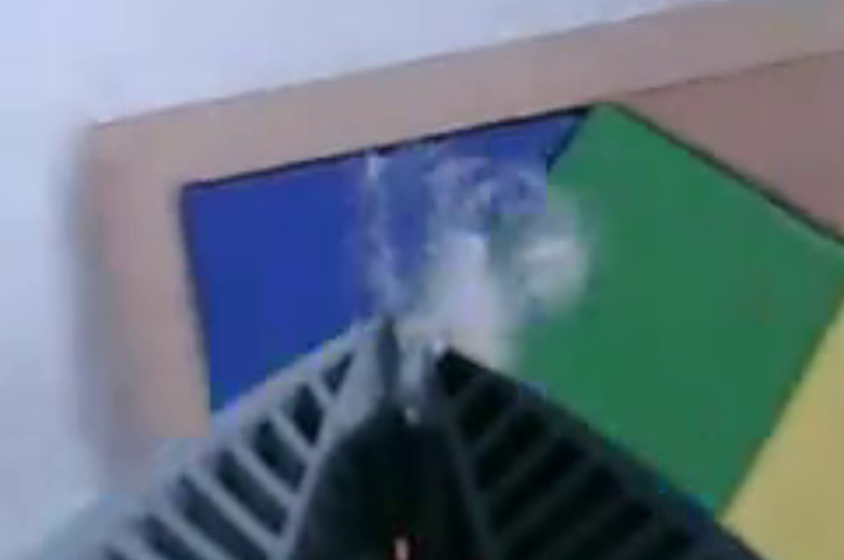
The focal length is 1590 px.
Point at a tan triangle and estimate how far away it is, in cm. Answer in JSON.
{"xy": [828, 134], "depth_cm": 16.8}
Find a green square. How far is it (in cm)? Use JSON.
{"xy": [712, 295], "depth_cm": 16.0}
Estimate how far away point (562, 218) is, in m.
0.163
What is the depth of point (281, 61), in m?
0.182
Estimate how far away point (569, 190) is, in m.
0.165
